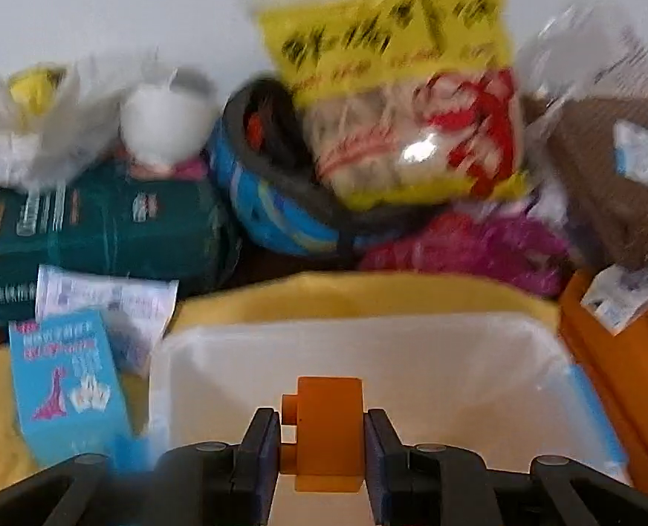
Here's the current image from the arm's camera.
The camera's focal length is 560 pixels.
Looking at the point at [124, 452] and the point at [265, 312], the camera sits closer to the point at [124, 452].
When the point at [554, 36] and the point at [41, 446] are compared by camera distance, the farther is the point at [554, 36].
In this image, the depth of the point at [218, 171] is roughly 54.0 cm.
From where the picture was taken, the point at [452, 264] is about 54.5 cm away.
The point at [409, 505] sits 9.8 cm from the camera.
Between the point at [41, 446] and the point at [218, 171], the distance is 30.9 cm.
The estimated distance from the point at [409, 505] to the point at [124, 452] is 34.3 cm.
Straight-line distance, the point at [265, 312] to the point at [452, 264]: 19.4 cm.
